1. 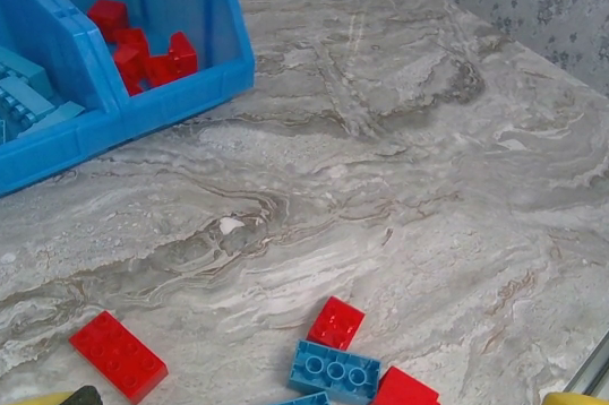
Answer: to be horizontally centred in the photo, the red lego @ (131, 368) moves right.
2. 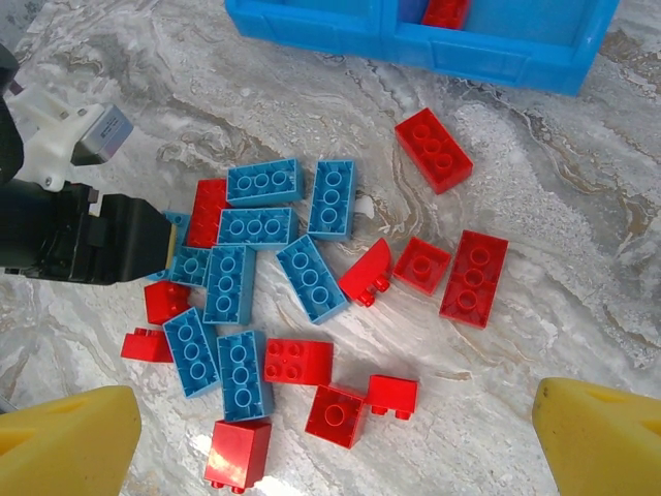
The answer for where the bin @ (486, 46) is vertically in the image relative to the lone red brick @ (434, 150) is up.
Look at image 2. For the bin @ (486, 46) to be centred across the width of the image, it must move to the left.
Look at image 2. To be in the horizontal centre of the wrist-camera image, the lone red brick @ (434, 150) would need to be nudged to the left.
